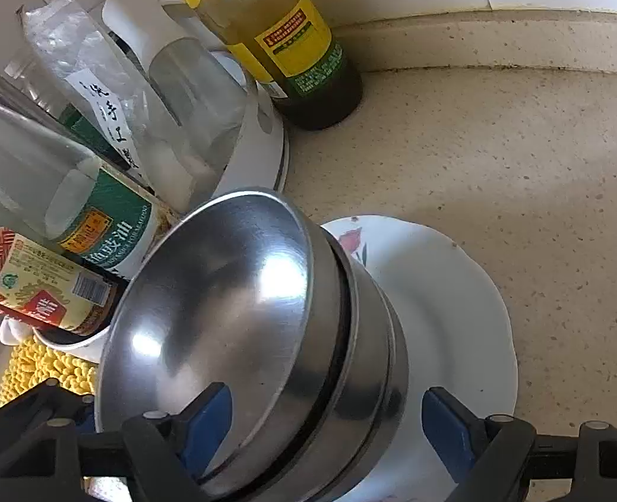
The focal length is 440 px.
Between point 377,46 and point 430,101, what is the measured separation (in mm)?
67

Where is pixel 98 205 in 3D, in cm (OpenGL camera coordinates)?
(-12.6, 2.9, -24.4)

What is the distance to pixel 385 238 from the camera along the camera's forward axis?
0.23 m

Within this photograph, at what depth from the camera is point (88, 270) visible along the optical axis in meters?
0.28

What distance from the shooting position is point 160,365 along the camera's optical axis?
6.60 inches

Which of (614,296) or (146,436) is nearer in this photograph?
(146,436)

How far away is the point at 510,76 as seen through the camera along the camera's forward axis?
27.8 cm

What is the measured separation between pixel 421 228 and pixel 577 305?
0.295 ft

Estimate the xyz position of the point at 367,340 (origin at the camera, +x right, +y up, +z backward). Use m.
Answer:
(0.016, -0.024, -0.117)

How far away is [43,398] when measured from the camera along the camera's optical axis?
0.643 feet

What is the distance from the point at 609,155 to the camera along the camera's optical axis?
0.21m

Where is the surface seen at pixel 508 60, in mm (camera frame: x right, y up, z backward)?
(143, 142, -278)

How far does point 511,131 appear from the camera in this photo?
25.6 cm

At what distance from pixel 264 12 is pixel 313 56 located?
5.0 cm

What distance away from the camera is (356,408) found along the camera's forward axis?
0.11 m

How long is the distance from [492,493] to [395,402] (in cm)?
7.2

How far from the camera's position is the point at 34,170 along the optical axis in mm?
215

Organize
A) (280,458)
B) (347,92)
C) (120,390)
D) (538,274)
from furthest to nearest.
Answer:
(347,92) > (538,274) > (120,390) > (280,458)

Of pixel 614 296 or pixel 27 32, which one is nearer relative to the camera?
pixel 614 296

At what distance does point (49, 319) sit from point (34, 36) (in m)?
0.20

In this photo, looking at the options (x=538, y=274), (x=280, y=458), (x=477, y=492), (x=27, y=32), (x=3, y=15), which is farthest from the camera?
(x=3, y=15)

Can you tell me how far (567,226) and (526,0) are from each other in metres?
0.16

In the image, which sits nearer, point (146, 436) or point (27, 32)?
point (146, 436)
